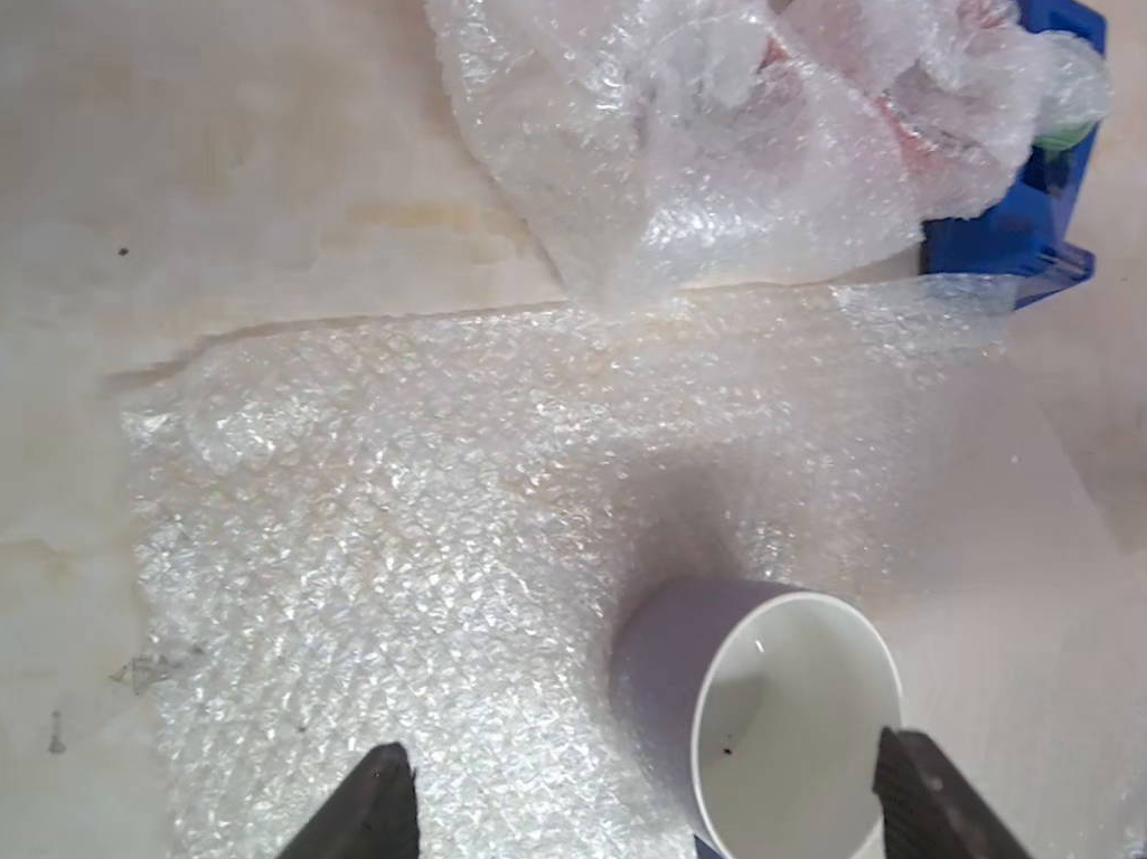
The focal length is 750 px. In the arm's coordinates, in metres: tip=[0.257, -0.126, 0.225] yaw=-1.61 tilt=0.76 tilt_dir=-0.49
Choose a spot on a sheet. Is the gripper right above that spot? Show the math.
Sheet: pixel (431, 559)
Where the gripper would land: (423, 622)
Offset right in the picture ≈ 0.002 m
Offset up in the picture ≈ 0.022 m
Picture right, in the arm's axes = (cos(yaw), sin(yaw)) = (cos(-1.61), sin(-1.61)) = (-0.039, -0.999)
Picture up, in the arm's axes = (-sin(yaw), cos(yaw)) = (0.999, -0.039)
Move = offset right × picture right + offset up × picture up = 0.002 × (-0.039, -0.999) + 0.022 × (0.999, -0.039) = (0.022, -0.003) m
Goal = tip + move = (0.257, -0.126) + (0.022, -0.003) = (0.279, -0.129) m
Distance to move = √(0.022² + (-0.003)²) = 0.022 m
Lined up (within 0.02 m)? 0.022 ≥ 0.02, so no
